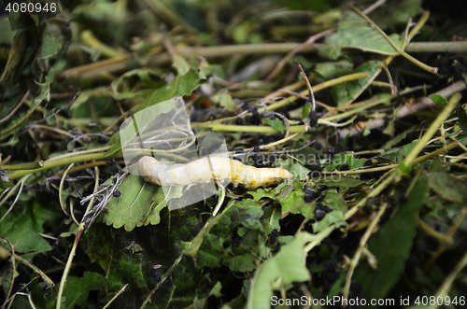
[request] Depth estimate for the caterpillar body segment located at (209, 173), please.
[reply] 13.0 cm or so.
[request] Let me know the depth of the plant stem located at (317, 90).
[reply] The plant stem located at (317, 90) sits about 17.2 cm away.
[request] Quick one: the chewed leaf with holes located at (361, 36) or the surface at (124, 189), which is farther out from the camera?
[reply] It would be the chewed leaf with holes located at (361, 36).
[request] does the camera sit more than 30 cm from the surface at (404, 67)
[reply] No
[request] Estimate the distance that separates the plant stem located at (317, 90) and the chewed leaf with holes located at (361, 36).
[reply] Looks like 3.9 cm.
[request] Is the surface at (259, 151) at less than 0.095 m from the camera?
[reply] No
